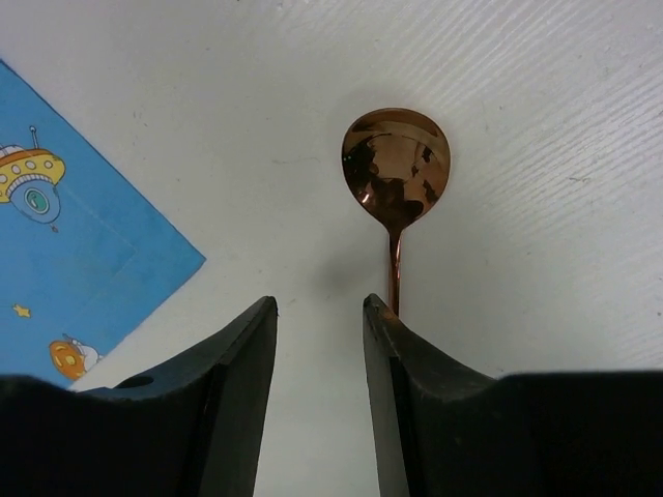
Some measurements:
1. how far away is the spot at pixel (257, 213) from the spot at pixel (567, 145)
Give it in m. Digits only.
0.130
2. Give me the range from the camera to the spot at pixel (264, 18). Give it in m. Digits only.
0.151
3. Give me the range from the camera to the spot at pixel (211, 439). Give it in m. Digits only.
0.071
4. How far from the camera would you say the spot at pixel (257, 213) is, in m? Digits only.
0.190
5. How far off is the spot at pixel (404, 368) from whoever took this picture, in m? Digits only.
0.082
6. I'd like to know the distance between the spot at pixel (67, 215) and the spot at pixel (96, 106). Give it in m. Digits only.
0.066
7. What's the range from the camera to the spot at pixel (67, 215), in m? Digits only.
0.213
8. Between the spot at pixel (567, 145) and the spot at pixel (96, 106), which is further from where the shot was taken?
spot at pixel (96, 106)
